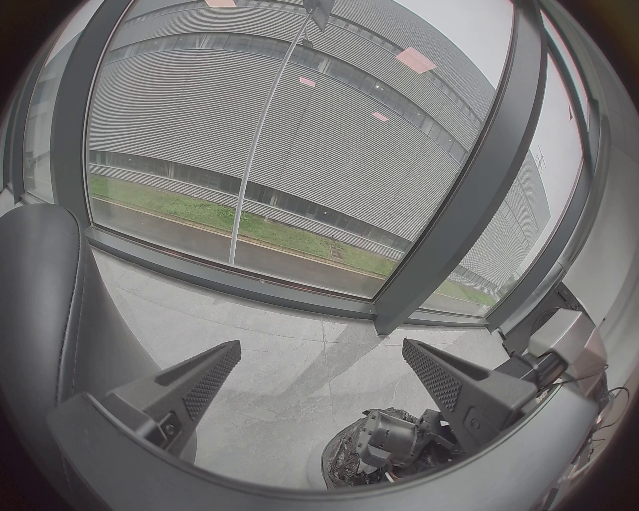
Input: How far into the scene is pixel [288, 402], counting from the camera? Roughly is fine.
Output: Approximately 0.38 m.
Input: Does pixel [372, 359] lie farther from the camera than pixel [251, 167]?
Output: Yes.
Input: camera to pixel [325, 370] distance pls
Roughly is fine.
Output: Approximately 0.50 m.
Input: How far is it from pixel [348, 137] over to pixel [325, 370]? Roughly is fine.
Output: Approximately 0.71 m.
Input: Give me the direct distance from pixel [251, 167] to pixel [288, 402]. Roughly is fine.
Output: Approximately 0.66 m.
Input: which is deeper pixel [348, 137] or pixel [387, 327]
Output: Pixel [387, 327].
